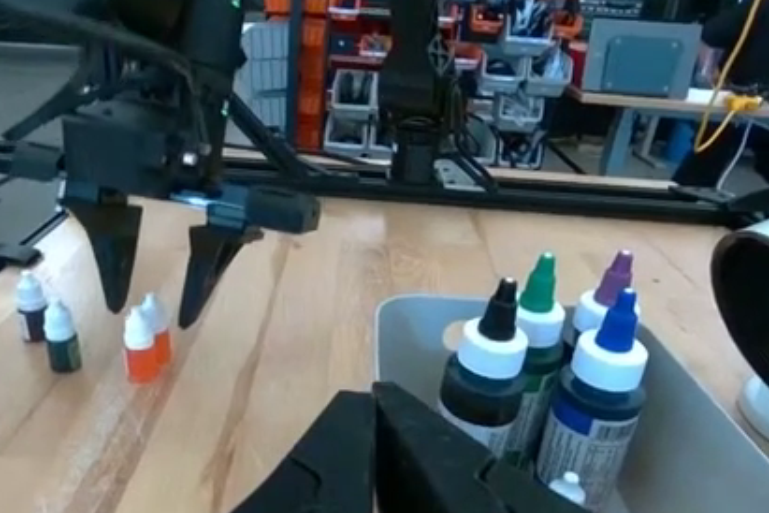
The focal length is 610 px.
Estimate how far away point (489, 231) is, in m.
0.63
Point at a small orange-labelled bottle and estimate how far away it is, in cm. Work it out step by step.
Position in the image: (145, 369)
Edges: (133, 308), (146, 383)
Size in pixels = sqrt((146 - 133)**2 + (383 - 308)**2) = 76 px
Physical size ~ 4.8 cm
Distance = focal length * physical size / size in pixels = 610 * 4.8 / 76 = 38.5 cm
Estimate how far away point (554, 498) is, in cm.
6.6
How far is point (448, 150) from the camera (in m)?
0.70
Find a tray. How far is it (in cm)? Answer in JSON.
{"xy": [702, 483], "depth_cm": 25.2}
